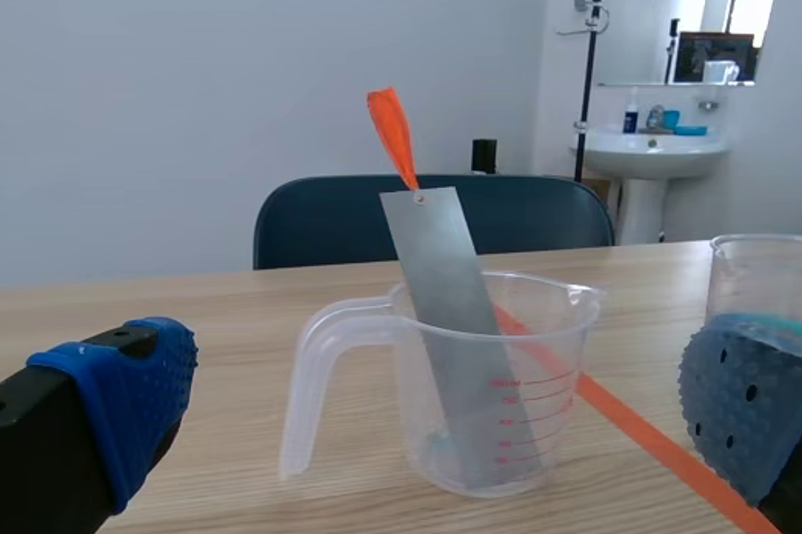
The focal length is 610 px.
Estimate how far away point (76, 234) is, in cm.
132.0
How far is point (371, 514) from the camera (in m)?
0.27
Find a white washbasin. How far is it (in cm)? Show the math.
Location: (613, 153)
Endpoints: (585, 152), (715, 160)
Span in pixels = √((715 - 585)² + (160 - 152)²) = 130 px
Real span ≈ 46.3 cm
Depth = focal length × real span / span in pixels = 610 × 46.3 / 130 = 217.3 cm
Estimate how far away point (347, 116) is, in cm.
157.1
